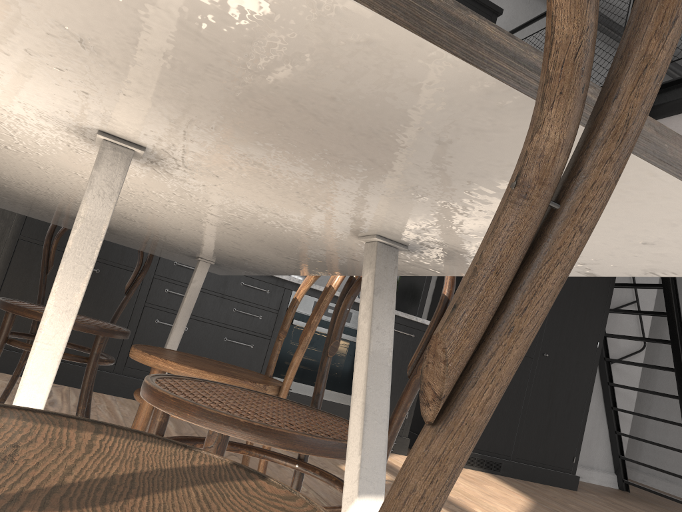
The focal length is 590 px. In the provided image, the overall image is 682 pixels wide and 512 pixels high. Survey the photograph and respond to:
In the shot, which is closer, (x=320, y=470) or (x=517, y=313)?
(x=517, y=313)

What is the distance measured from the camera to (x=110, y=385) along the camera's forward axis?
10.9 ft

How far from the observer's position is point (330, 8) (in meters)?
0.30

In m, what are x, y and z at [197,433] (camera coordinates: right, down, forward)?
(-0.72, 0.86, 2.95)

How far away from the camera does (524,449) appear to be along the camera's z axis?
4.58 metres

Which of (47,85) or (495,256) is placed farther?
(47,85)

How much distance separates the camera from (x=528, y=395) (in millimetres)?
4606

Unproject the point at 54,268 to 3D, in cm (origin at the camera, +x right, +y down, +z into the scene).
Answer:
(-157, 4, 323)

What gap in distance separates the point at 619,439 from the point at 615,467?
28 cm

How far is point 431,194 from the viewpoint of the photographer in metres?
0.57

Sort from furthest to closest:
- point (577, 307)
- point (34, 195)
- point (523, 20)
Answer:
point (523, 20)
point (577, 307)
point (34, 195)

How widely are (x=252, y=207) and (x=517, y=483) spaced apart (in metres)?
4.08

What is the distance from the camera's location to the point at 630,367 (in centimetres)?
595

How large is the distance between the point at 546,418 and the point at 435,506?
15.8 ft

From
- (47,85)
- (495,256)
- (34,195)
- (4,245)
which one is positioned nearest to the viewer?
(495,256)

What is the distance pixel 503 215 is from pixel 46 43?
1.27 ft

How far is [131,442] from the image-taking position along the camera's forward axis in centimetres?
56

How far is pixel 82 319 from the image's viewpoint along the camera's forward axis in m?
2.13

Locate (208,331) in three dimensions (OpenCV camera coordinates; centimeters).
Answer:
(-80, 43, 357)

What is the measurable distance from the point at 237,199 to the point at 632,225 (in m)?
0.52

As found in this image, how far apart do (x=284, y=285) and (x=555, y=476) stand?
2.72 m

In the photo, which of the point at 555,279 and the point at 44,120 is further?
the point at 44,120

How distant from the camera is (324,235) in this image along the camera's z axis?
94cm
